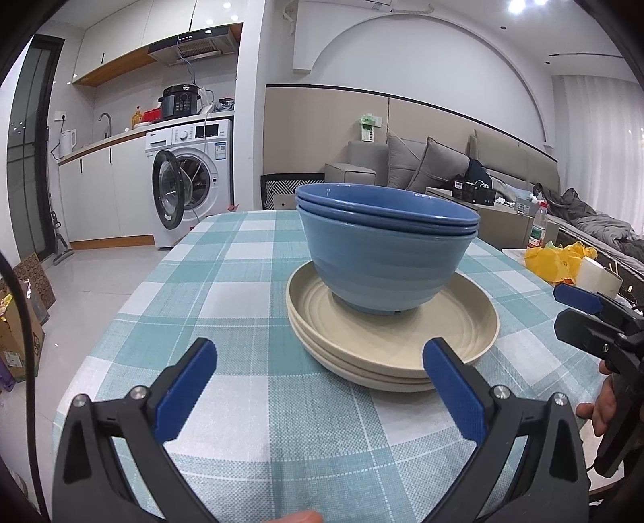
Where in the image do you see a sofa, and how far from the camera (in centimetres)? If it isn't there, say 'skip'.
443,165, 144.0 cm
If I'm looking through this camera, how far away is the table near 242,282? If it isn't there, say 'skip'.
30.3 cm
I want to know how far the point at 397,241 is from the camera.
14.6 cm
